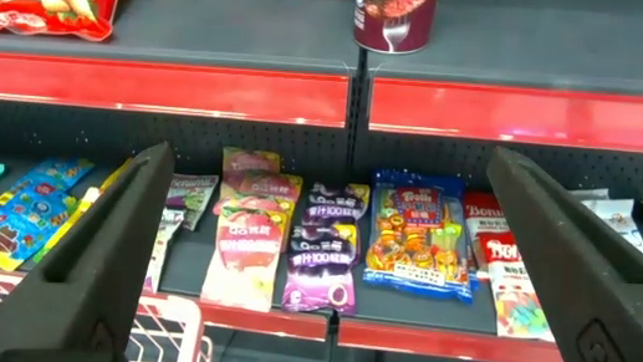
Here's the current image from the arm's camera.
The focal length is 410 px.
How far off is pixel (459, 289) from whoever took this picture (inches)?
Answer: 24.2 in
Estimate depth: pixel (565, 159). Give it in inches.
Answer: 29.1 in
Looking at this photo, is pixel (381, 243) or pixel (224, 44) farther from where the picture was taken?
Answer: pixel (381, 243)
